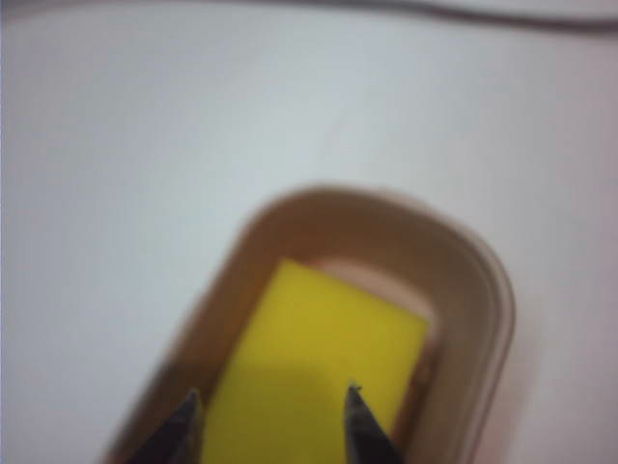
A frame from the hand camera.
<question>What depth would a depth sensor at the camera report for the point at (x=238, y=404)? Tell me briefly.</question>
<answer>Roughly 0.169 m from the viewpoint.</answer>
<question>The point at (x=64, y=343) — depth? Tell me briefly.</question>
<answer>The point at (x=64, y=343) sits about 0.216 m away.</answer>
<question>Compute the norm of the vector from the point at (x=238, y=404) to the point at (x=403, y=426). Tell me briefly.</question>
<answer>I get 0.074 m.</answer>
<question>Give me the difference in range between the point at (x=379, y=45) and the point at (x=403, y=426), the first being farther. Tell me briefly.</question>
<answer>Looks like 0.088 m.</answer>
